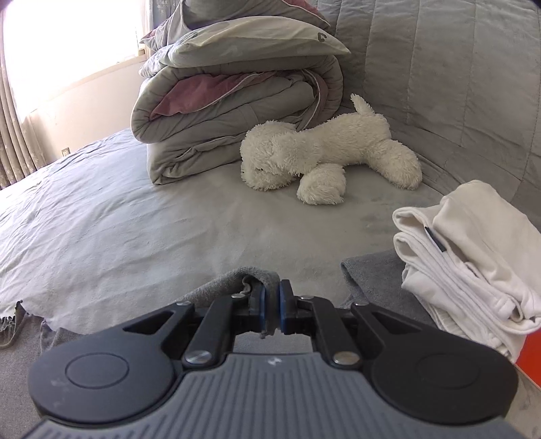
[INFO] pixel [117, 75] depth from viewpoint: 160 centimeters.
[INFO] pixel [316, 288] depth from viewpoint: 27 centimeters.
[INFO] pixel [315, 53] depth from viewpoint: 46 centimeters.
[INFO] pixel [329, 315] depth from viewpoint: 8 centimeters.
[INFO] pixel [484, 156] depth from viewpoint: 31 centimeters.
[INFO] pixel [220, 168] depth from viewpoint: 52 centimeters.
